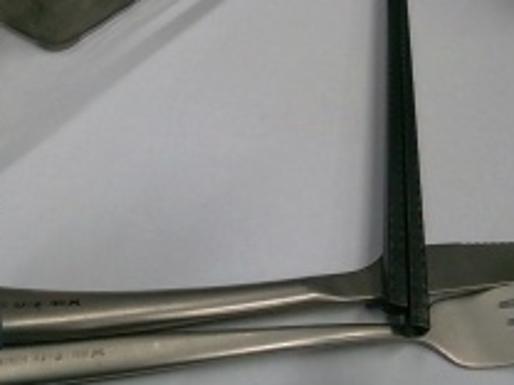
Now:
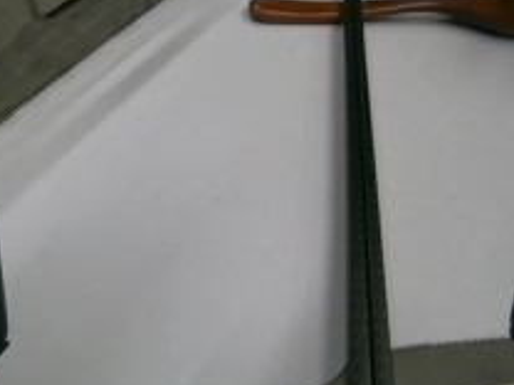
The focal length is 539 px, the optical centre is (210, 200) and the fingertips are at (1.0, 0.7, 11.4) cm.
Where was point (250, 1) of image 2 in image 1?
out of view
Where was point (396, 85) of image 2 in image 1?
[436, 31]
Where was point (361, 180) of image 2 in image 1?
[400, 111]
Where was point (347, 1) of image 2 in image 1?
out of view
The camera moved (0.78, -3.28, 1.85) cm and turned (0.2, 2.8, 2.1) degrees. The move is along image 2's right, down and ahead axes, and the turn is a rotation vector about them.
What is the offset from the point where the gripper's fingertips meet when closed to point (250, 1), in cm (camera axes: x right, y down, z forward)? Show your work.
In image 1: out of view, so can't triangulate
Estimated depth ~ 27.5 cm
Right of the camera = (x - centre x) * depth / focal length = (250 - 210) * 27.5 / 539 = 2.0 cm
Down from the camera = (y - centre y) * depth / focal length = (1 - 200) * 27.5 / 539 = -10.2 cm
From the fingertips = (right, down, depth) - fingertips = (2.0, -10.2, 27.5) - (1.0, 0.7, 11.4) = (1.0, -10.9, 16.1) cm
Would closing now pinch that exact spot? no
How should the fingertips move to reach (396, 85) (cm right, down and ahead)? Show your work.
In image 1: (436, 31)
Lens distortion: small
Without the rotation = (436, 31) rotated by (-0.2, -2.8, -2.1) degrees = (399, 29)
Disparity in y = 29 - 85 = -56 px
Pixels from centre = 29 - 200 = -171 px
Depth = (focal length * move down - pixels from centre * move ahead) / disparity = (539 * (-3.28) - (-171) * 1.85) / (-56) = (-1767.92 - (-316.35)) / (-56) = -1451.57 / (-56) = 25.9 cm
Right of the camera = (x - centre x) * depth / focal length = (396 - 210) * 25.9 / 539 = 8.9 cm
Down from the camera = (y - centre y) * depth / focal length = (85 - 200) * 25.9 / 539 = -5.5 cm
From the fingertips = (right, down, depth) - fingertips = (8.9, -5.5, 25.9) - (1.0, 0.7, 11.4) = (7.9, -6.2, 14.5) cm
Would closing now pinch that exact spot? no
